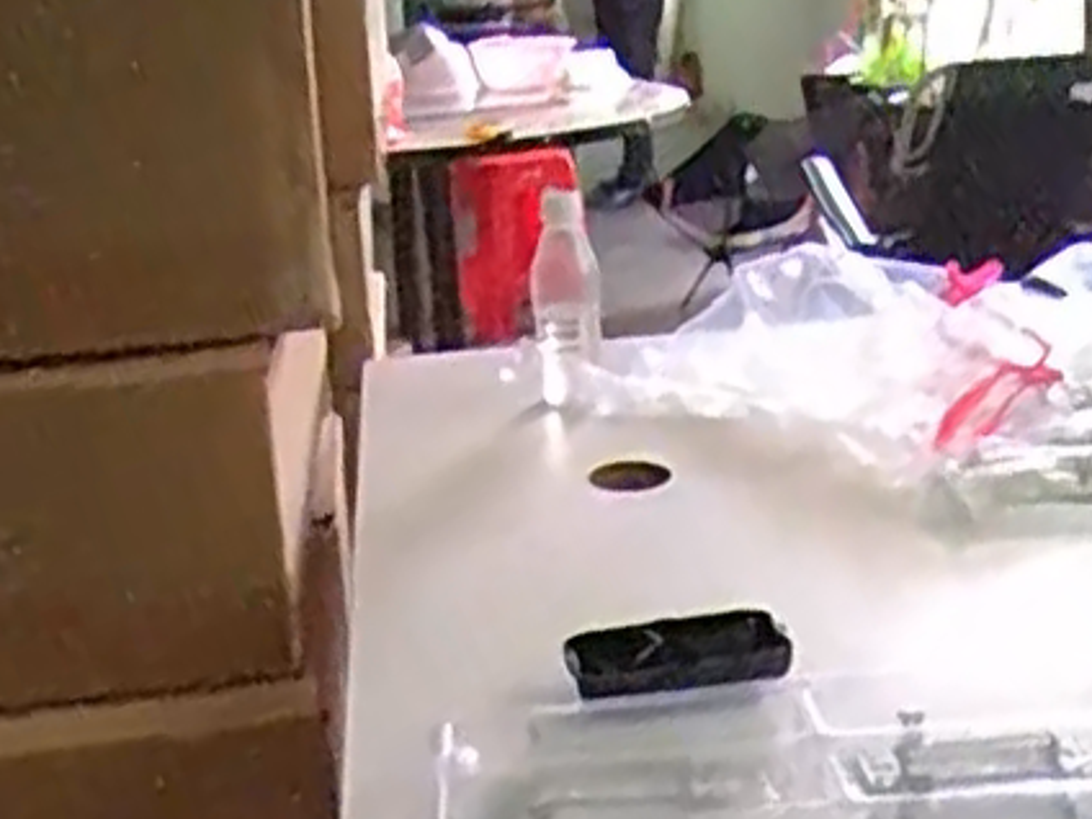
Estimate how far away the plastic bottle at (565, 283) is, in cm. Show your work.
Endpoints: (562, 189), (562, 405)
Actual size: about 17.9 cm
Size in pixels = 405 - 189 = 216 px
Focal length: about 1500 px
Depth = focal length * actual size / size in pixels = 1500 * 17.9 / 216 = 124.3 cm
